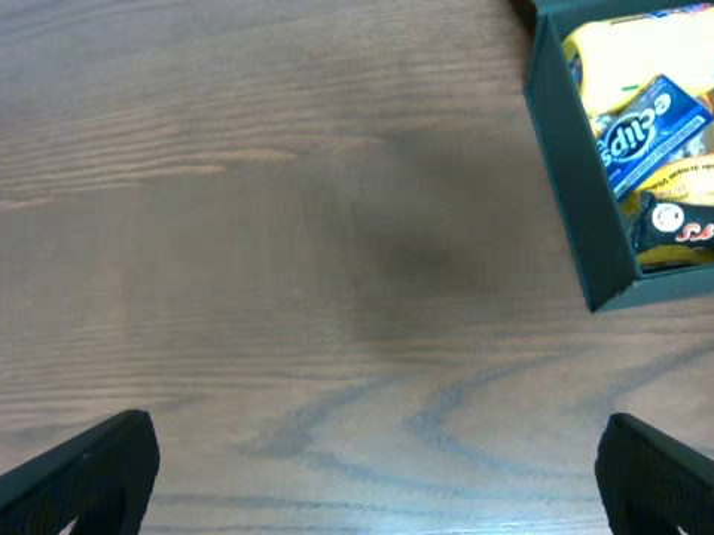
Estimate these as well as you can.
> Guess how far the spot at pixel column 170, row 445 is from the lens. [cm]
34.6 centimetres
> Guess how far the spot at pixel column 75, row 294 is from the lens. [cm]
39.7 centimetres
> Guess how far the spot at pixel column 124, row 376 is from the lens. [cm]
36.8 centimetres
> Guess how far the spot at pixel column 333, row 55 is from the lens. [cm]
41.6 centimetres
> Guess how far the spot at pixel column 284, row 436 is from the lens. [cm]
33.2 centimetres
> Guess how far the spot at pixel column 121, row 514 is from the lens. [cm]
8.6 centimetres
> Depth to the spot at pixel column 194, row 214, please. [cm]
39.7 centimetres
